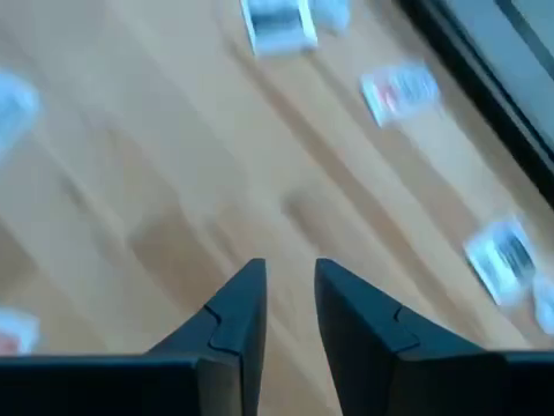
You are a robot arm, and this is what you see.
**What depth does the camera see the spot at <227, 199> at?**
about 24.5 cm

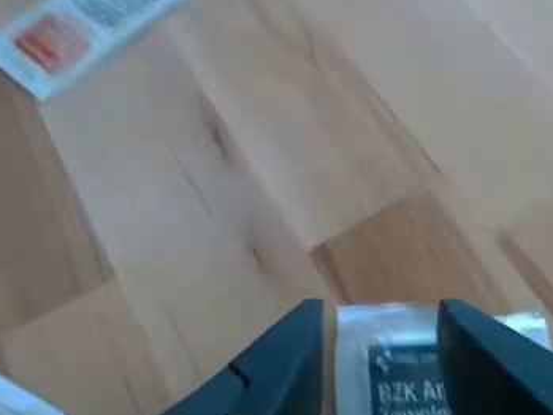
**What depth does the camera see the spot at <10, 388> at?**
about 12.3 cm

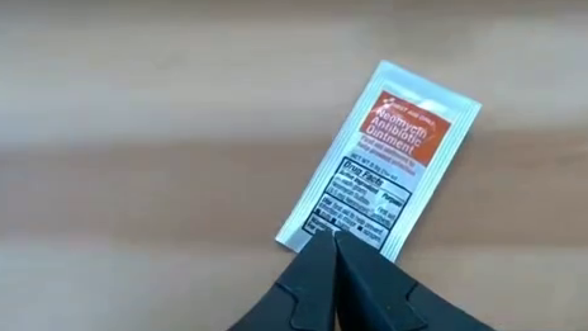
**What depth does the camera see the spot at <193, 42> at?**
about 13.4 cm

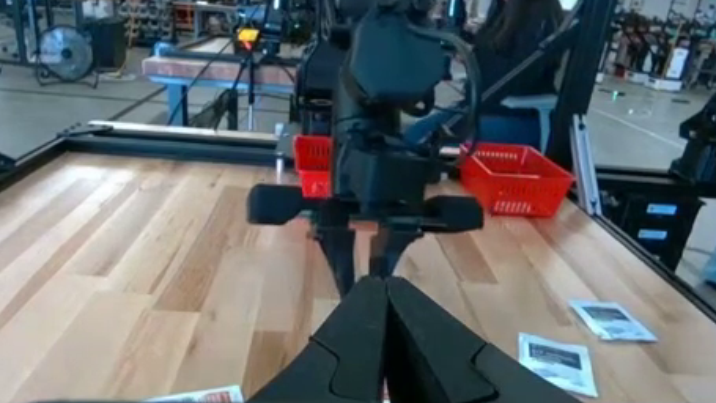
**What depth does the camera see the spot at <258, 93> at?**
about 170.1 cm

